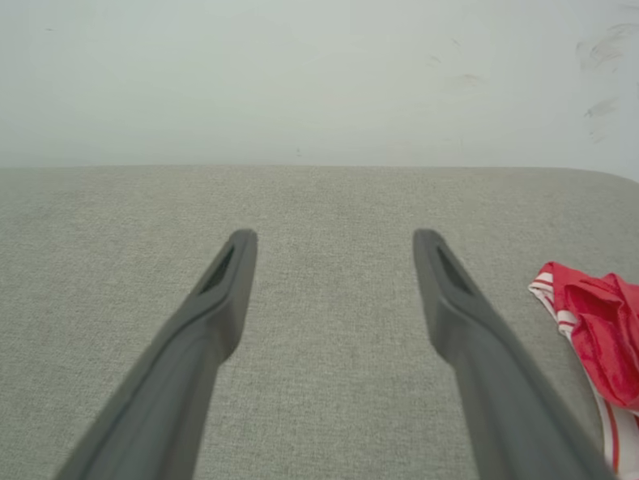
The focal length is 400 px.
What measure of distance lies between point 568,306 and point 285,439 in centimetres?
21.4

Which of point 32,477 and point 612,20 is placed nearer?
point 32,477

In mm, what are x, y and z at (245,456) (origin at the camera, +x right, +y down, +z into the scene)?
(-42, 124, 233)

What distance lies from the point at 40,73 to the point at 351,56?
0.517 metres

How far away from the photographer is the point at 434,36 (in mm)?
546

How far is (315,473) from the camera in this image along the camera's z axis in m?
0.224

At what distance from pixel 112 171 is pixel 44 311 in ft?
0.858

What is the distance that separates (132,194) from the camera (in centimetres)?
47.0

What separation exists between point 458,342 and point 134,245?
0.367 metres

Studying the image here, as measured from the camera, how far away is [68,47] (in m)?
0.614

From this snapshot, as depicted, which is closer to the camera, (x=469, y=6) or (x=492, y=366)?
(x=492, y=366)

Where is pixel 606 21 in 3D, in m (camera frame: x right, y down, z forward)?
(0.396, -0.301, 0.506)

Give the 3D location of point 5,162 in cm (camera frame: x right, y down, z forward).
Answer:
(-60.9, -15.0, 76.2)

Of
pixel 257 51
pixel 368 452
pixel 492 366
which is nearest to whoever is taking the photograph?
pixel 492 366

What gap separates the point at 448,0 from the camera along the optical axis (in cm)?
51.7

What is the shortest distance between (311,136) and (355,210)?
0.286 meters

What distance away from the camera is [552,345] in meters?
0.274

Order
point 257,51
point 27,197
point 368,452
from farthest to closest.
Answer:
1. point 257,51
2. point 27,197
3. point 368,452

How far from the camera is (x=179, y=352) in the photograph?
7.3 cm

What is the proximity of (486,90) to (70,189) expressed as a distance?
1.950 ft

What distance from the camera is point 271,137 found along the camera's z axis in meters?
0.664

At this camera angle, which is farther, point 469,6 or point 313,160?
point 313,160

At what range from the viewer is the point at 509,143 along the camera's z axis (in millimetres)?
625
